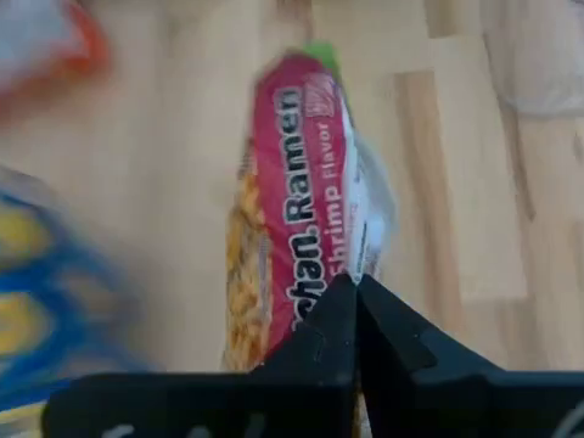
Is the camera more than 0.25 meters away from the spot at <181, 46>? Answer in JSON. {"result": true}
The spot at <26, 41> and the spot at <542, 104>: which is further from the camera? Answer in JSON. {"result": "spot at <26, 41>"}
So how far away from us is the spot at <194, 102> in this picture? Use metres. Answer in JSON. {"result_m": 0.306}
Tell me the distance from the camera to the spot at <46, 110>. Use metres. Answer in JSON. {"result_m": 0.323}
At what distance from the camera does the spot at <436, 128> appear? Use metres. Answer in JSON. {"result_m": 0.271}
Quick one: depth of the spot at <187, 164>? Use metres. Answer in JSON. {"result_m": 0.291}
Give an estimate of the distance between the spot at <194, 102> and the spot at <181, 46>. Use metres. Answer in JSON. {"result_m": 0.055}
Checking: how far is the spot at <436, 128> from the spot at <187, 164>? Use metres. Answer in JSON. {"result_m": 0.179}
